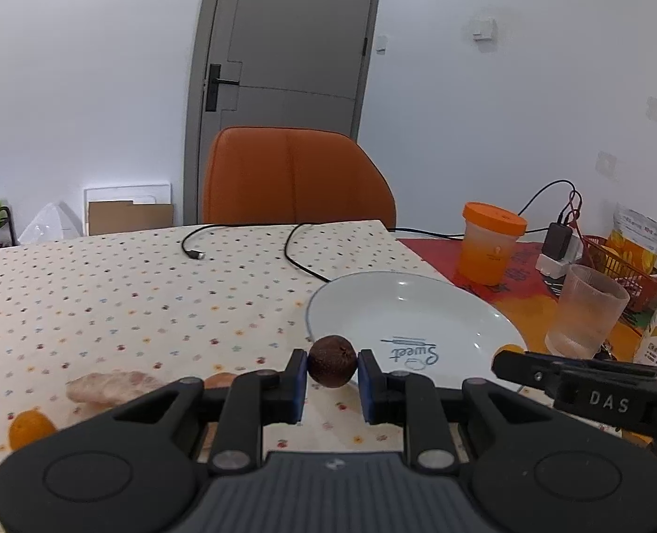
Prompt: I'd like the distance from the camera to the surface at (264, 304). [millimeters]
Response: 360 mm

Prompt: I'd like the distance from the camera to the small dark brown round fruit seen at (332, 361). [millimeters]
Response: 137 mm

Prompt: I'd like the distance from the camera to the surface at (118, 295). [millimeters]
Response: 335 mm

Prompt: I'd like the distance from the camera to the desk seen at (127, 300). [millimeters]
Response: 329 mm

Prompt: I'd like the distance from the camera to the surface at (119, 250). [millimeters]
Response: 430 mm

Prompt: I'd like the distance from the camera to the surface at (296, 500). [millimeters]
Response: 48 mm

